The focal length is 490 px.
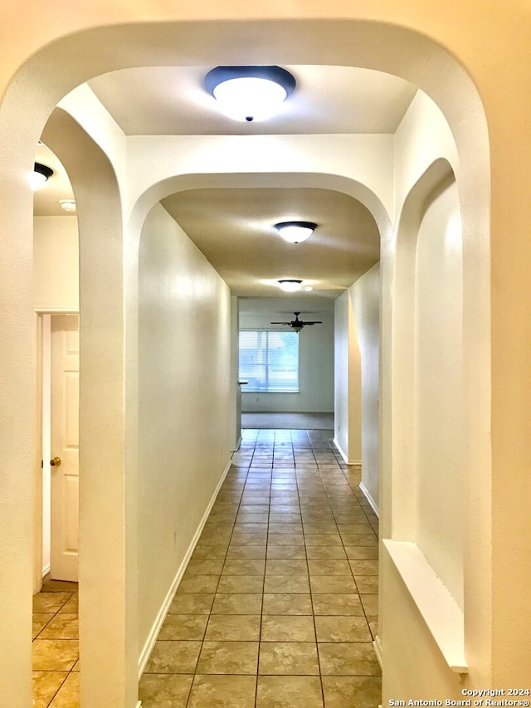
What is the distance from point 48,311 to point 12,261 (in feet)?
7.98

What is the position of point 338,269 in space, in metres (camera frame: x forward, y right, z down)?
(5.62, 0.84, -0.98)

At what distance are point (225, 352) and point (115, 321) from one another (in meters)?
4.43

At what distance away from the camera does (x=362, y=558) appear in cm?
395

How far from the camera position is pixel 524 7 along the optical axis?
1057 millimetres

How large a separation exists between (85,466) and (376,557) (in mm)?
2774

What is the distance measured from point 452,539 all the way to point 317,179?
1.55 m

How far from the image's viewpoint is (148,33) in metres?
1.13

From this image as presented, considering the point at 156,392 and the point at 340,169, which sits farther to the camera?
the point at 156,392

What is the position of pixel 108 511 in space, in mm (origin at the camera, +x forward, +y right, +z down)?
(2076, -669, 671)

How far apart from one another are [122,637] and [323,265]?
4.15 meters

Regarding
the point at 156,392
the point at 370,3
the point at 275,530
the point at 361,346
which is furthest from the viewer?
the point at 361,346

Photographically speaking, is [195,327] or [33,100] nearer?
[33,100]

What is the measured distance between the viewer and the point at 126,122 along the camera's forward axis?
6.49 ft

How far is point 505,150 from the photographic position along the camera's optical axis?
1.04 m

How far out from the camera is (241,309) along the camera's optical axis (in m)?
12.3

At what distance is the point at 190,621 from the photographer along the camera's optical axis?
302 cm

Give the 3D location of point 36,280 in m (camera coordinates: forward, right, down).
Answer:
(3.39, -1.59, -0.51)

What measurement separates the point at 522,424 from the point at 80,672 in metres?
2.10

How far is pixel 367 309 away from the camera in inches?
224

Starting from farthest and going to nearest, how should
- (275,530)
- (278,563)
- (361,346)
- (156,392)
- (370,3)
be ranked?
(361,346) → (275,530) → (278,563) → (156,392) → (370,3)

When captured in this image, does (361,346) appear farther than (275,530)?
Yes

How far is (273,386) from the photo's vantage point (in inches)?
527
